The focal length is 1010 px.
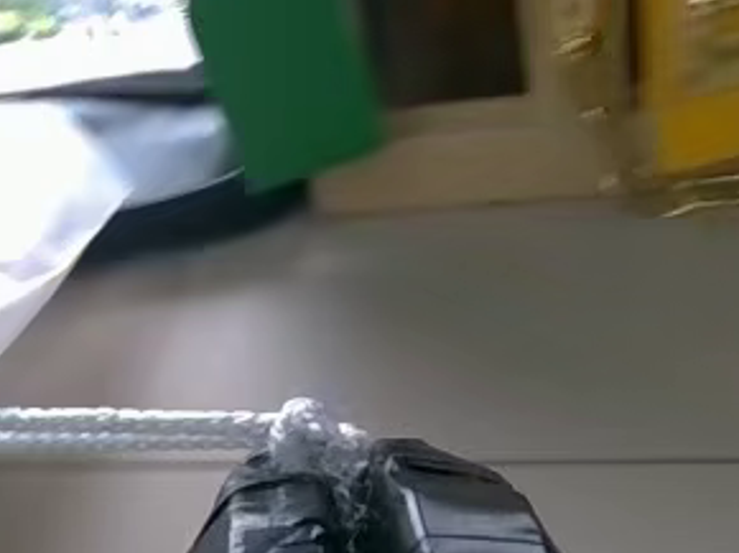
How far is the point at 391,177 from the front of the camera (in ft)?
1.103

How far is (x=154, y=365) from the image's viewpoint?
0.286 metres

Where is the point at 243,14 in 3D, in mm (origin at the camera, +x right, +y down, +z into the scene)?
(-38, -77, 306)

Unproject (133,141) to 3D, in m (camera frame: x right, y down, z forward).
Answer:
(-0.086, -0.049, 0.365)

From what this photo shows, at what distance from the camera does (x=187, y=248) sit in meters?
0.350

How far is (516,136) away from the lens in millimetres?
320

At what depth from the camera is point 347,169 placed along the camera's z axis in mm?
339

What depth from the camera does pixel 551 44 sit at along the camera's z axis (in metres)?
0.302

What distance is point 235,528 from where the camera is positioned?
0.245ft

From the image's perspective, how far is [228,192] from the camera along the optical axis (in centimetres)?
34.3

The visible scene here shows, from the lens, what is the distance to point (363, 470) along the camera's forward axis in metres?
0.086

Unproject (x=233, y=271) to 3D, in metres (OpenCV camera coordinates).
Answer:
(-0.045, -0.001, 0.329)
